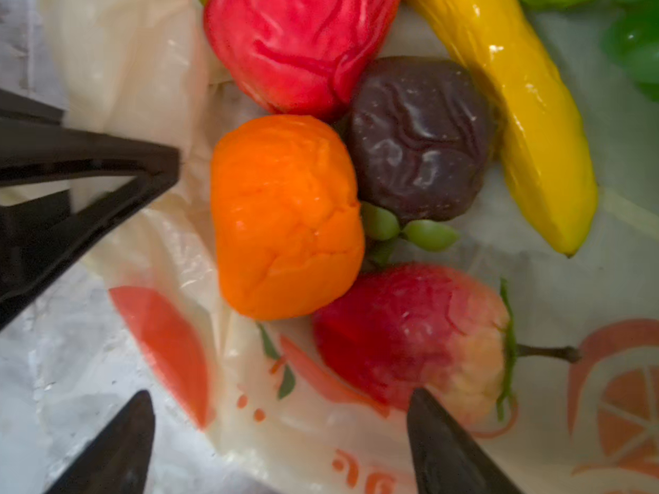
Query: Project the fingertip-to-wrinkled orange toy fruit near 283,216 vector onto the approach axis: how long is it? Answer in meters.
Result: The wrinkled orange toy fruit near 283,216 is 0.026 meters ahead.
Query: Vertically, in the gripper's view, how far is the wrinkled orange toy fruit near 283,216 from the jaws' center line? Answer in meters.
Result: 0.041 meters up in the tool frame.
